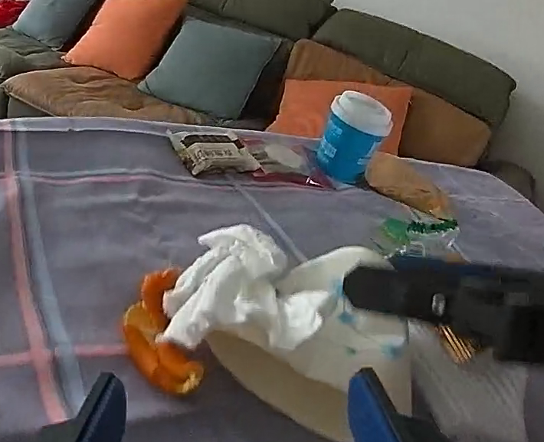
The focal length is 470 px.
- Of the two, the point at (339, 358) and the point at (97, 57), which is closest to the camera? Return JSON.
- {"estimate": "point at (339, 358)"}
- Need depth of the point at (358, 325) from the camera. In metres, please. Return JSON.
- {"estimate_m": 0.18}
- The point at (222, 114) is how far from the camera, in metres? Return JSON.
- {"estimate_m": 1.51}
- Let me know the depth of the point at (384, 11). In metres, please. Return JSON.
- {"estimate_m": 1.66}
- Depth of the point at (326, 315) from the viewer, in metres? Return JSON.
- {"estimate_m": 0.18}
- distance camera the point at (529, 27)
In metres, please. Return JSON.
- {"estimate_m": 1.45}
